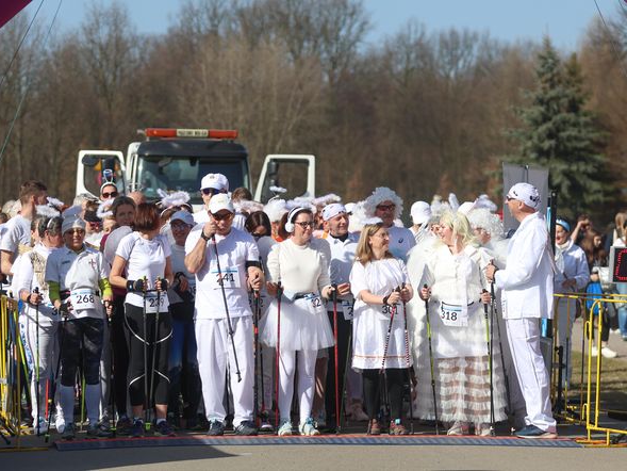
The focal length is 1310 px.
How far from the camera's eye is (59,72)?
51.2 metres

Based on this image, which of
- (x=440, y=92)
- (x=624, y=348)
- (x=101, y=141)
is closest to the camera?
(x=624, y=348)

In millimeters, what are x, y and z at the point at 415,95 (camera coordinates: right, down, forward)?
(5523, -7566, 70752)

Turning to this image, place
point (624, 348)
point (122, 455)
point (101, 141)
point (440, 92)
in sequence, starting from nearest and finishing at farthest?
point (122, 455) < point (624, 348) < point (101, 141) < point (440, 92)

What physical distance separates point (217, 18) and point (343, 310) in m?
55.6

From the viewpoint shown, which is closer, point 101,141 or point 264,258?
point 264,258

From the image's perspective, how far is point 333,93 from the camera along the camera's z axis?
67015 mm

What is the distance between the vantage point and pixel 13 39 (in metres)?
44.6

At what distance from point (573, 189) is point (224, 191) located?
4483 cm

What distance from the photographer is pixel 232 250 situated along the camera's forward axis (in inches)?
431

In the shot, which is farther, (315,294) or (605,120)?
(605,120)

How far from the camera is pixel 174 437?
10.6m

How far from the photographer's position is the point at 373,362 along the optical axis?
1093 cm

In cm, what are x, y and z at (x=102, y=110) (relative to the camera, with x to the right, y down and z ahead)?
(-868, -515, 5378)

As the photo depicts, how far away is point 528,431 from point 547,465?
1.29 m

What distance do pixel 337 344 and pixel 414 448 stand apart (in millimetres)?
1647

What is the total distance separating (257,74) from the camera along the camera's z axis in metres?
55.9

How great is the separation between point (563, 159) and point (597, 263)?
106 ft

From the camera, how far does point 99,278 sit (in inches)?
428

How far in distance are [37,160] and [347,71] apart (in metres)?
23.6

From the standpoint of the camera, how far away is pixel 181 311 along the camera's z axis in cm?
1142

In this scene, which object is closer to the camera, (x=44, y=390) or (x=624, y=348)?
(x=44, y=390)

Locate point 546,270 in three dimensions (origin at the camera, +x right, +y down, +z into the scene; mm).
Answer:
(1941, 288, 10913)
